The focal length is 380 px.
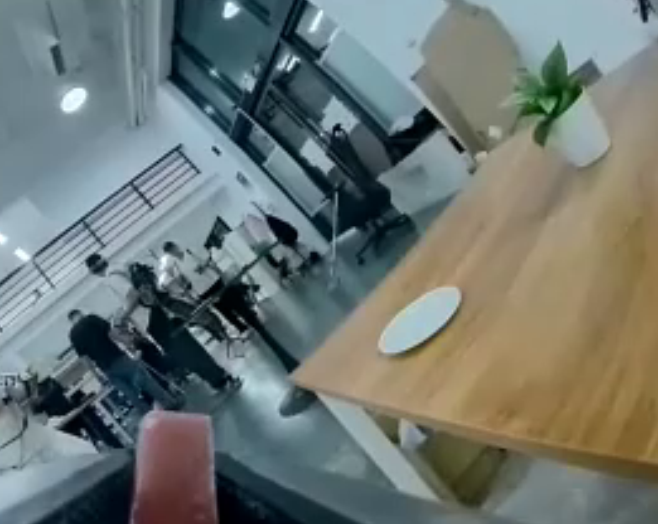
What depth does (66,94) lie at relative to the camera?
5.323 meters

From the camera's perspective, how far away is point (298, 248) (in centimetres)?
674.8

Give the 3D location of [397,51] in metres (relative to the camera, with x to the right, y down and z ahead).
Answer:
(0.760, -2.011, 3.697)

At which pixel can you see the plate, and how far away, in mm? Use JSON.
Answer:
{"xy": [417, 316], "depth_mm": 715}

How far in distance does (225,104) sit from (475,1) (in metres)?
4.753

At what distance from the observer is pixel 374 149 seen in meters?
5.011

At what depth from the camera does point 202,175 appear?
23.132 feet

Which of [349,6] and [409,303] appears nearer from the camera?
[409,303]

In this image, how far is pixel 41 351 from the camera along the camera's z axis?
17.512ft

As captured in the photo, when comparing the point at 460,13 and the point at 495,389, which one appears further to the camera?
the point at 460,13

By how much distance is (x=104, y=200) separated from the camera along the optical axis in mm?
6321

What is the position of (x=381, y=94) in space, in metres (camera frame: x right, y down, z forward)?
(0.698, -1.947, 4.580)

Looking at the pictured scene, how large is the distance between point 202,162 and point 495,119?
5.299 meters

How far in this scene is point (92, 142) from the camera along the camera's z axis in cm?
645.7

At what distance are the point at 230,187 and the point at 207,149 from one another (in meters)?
0.856

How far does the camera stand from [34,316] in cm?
533.9

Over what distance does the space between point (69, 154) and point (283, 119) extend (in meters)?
4.437

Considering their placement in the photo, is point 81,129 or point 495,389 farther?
point 81,129
